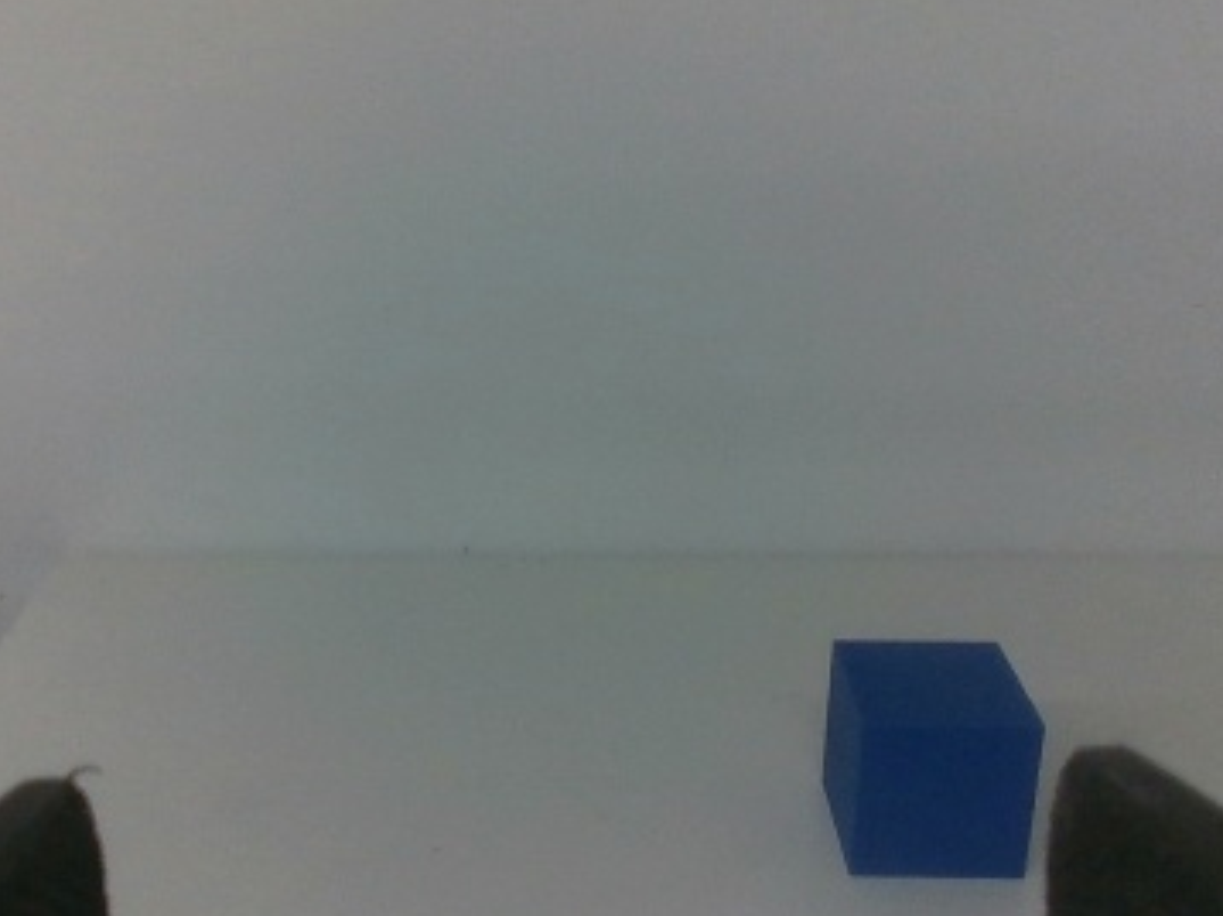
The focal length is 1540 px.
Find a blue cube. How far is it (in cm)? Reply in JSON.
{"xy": [930, 746], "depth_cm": 43.3}
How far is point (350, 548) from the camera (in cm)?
65.5
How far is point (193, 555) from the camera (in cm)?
65.6
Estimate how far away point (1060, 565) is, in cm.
64.1
